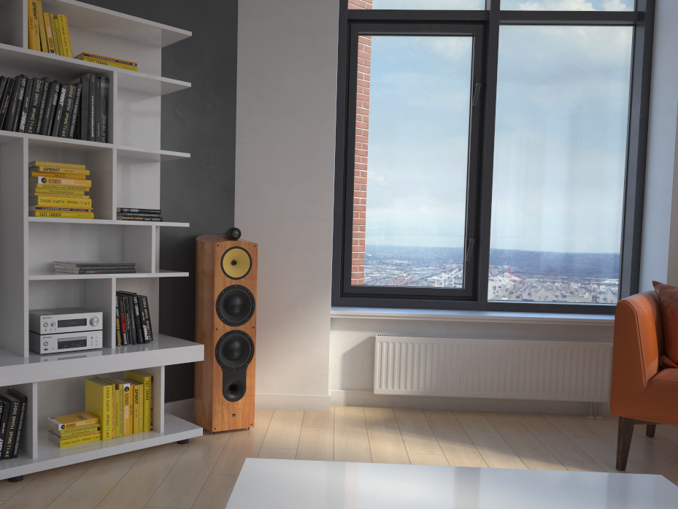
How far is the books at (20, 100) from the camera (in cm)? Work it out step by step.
Opposite edges: (24, 74), (15, 131)
True span ≈ 24.9 cm
Span in the image = √((24 − 15)² + (131 − 74)²) = 58 px
Focal length ≈ 650 px
Distance = focal length × true span / span in the image = 650 × 24.9 / 58 = 279.1 cm
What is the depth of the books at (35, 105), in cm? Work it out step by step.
Opposite edges: (39, 78), (29, 133)
True span ≈ 24.6 cm
Span in the image = √((39 − 29)² + (133 − 78)²) = 56 px
Distance = focal length × true span / span in the image = 650 × 24.6 / 56 = 285.5 cm
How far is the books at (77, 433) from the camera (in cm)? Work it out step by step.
Opposite edges: (48, 432), (99, 430)
True span ≈ 23.8 cm
Span in the image = √((99 − 48)² + (432 − 430)²) = 51 px
Distance = focal length × true span / span in the image = 650 × 23.8 / 51 = 303.3 cm
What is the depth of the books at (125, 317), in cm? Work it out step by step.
Opposite edges: (122, 295), (128, 344)
True span ≈ 24.3 cm
Span in the image = √((128 − 122)² + (344 − 295)²) = 49 px
Distance = focal length × true span / span in the image = 650 × 24.3 / 49 = 322.3 cm
